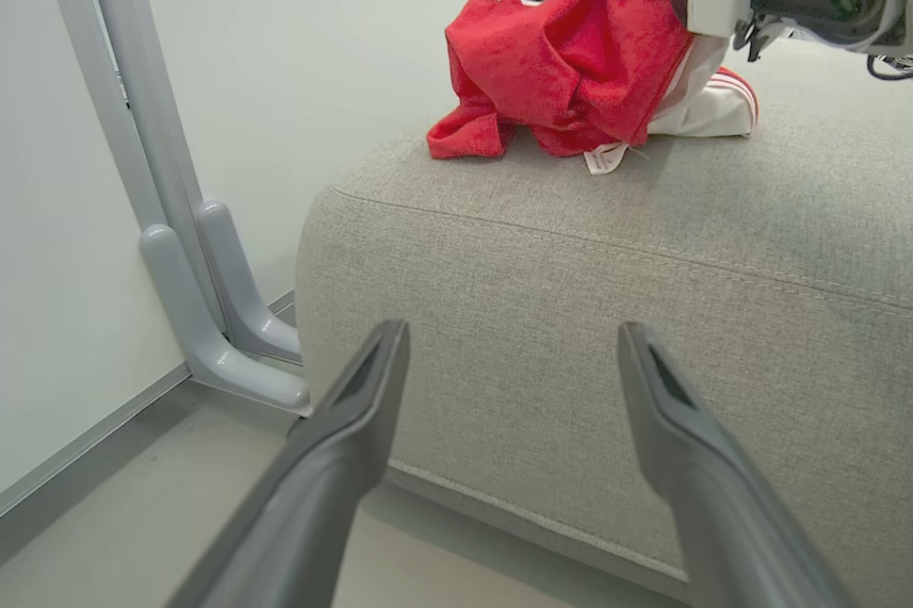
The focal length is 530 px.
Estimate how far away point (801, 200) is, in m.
0.283
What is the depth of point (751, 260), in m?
0.264
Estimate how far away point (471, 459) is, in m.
0.358
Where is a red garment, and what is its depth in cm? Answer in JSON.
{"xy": [566, 36], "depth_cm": 29.8}
